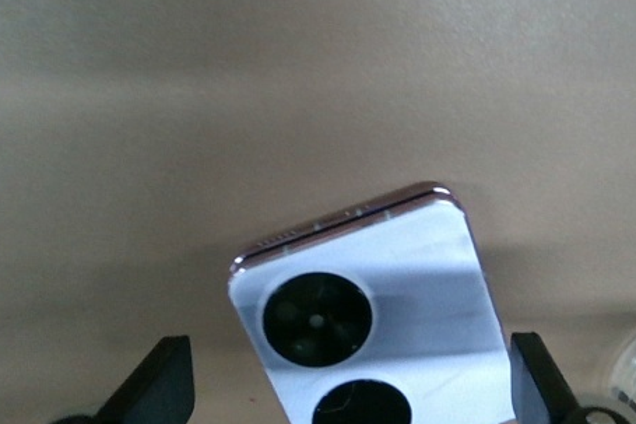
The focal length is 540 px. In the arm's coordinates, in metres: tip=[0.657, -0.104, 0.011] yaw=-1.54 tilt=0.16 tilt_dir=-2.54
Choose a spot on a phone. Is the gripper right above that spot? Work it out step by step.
Phone: at (399, 298)
Where the gripper would land: (351, 335)
Gap right in the image ≈ 0.015 m
Gap up in the image ≈ 0.012 m
Image right, in the arm's axes = (cos(yaw), sin(yaw)) = (cos(-1.54), sin(-1.54)) = (0.031, -1.000)
Image up, in the arm's axes = (-sin(yaw), cos(yaw)) = (1.000, 0.031)
Move = gap right × image right + gap up × image up = 0.015 × (0.031, -1.000) + 0.012 × (1.000, 0.031) = (0.012, -0.015) m
Goal = tip + move = (0.657, -0.104) + (0.012, -0.015) = (0.669, -0.119) m
Distance to move = √(0.012² + (-0.015)²) = 0.019 m
Lined up (within 0.02 m)? 0.019 < 0.02, so yes
